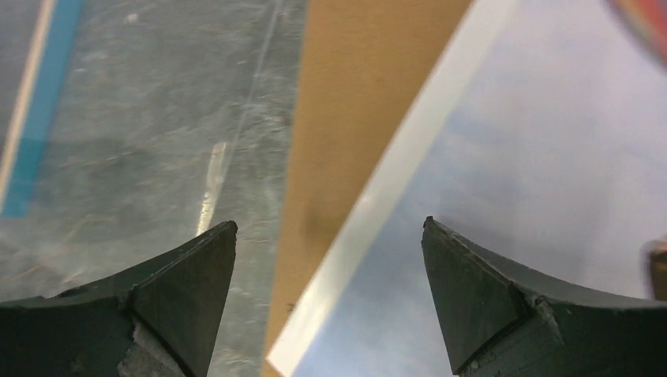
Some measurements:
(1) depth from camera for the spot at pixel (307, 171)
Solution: About 7.1 inches
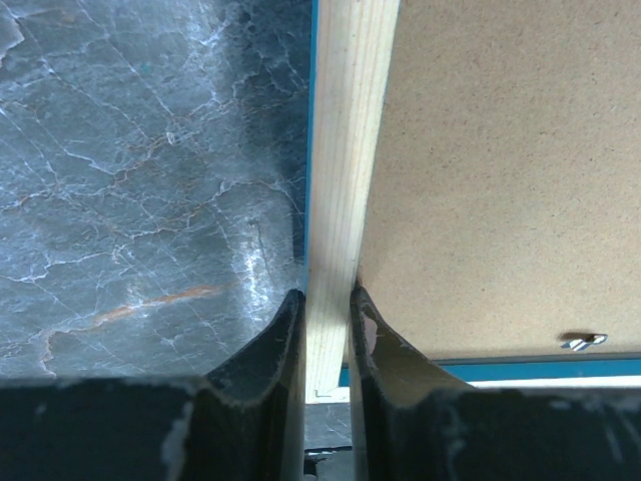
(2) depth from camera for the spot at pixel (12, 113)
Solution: About 4.3 inches
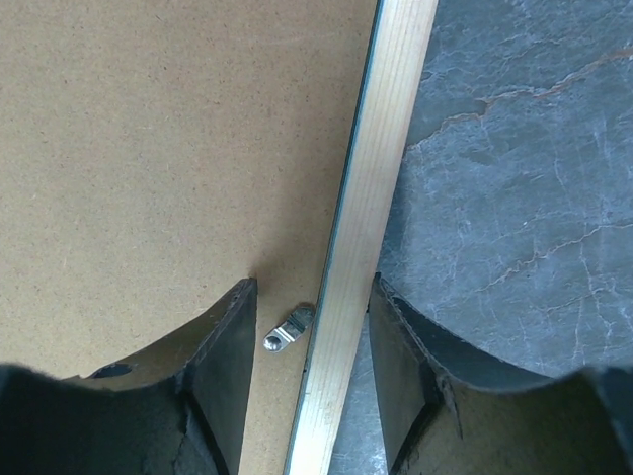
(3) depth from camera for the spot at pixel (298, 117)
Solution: About 5.5 inches
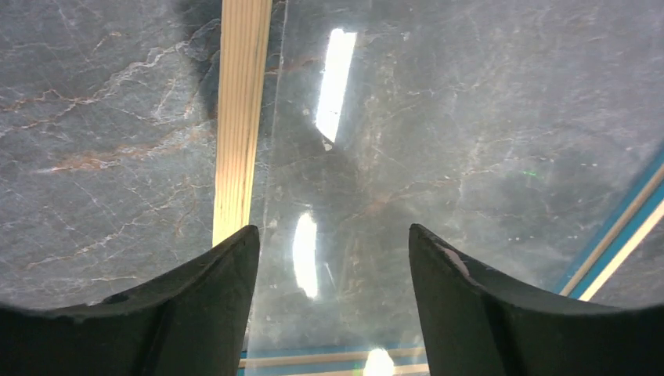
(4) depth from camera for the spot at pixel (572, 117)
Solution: About 8.6 inches
